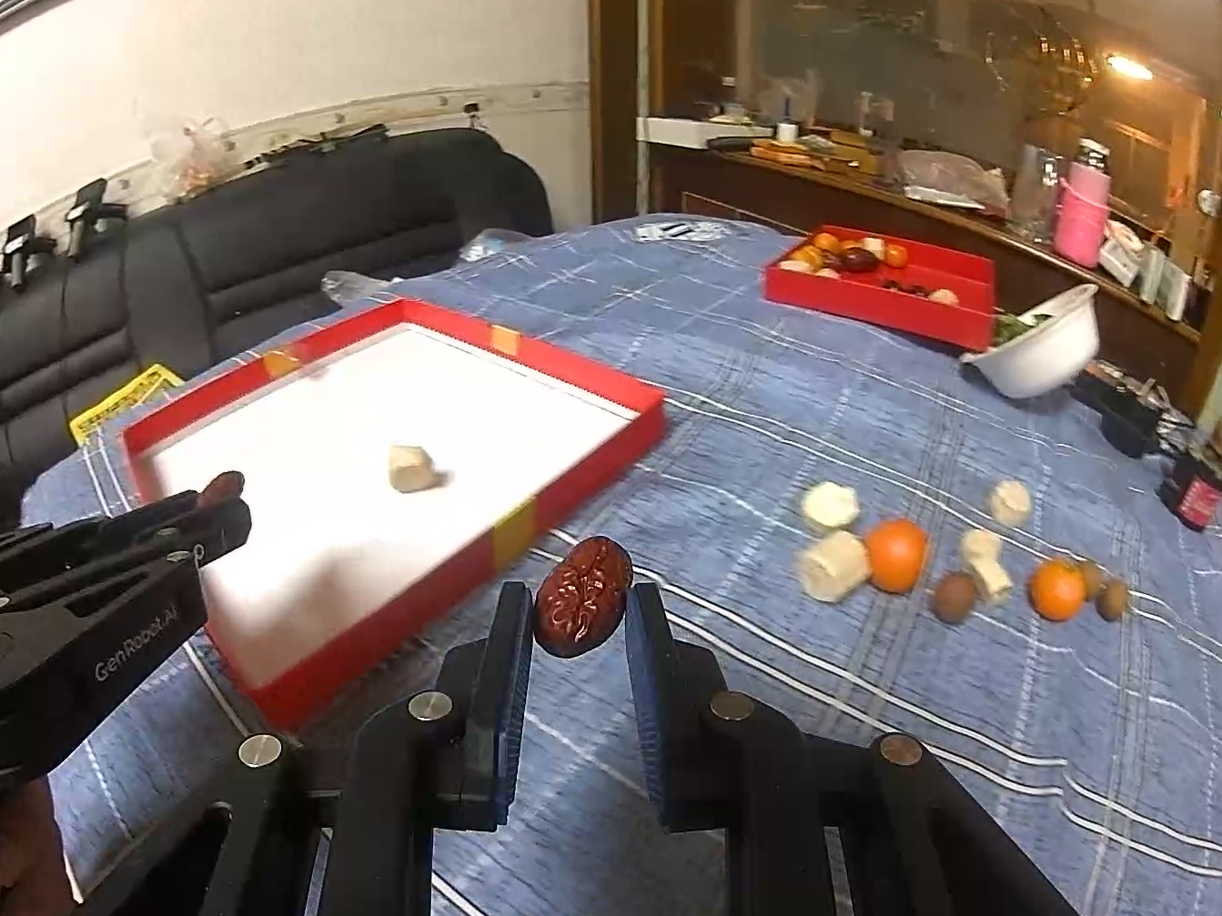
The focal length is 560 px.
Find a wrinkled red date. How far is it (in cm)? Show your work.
Location: (580, 598)
Opposite edges: (552, 570), (615, 628)
Size in pixels = sqrt((615 - 552)^2 + (628 - 570)^2) = 86 px
Physical size: about 1.9 cm
Depth = focal length * physical size / size in pixels = 560 * 1.9 / 86 = 12.4 cm
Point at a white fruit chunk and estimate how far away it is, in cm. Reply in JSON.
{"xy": [833, 566], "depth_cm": 21.4}
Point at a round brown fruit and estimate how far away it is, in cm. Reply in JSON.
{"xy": [954, 598], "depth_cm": 20.0}
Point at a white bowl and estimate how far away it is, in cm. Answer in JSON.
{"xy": [1039, 360], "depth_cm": 30.6}
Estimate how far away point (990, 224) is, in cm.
61.1
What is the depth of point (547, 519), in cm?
25.8
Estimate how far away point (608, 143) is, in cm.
132.3
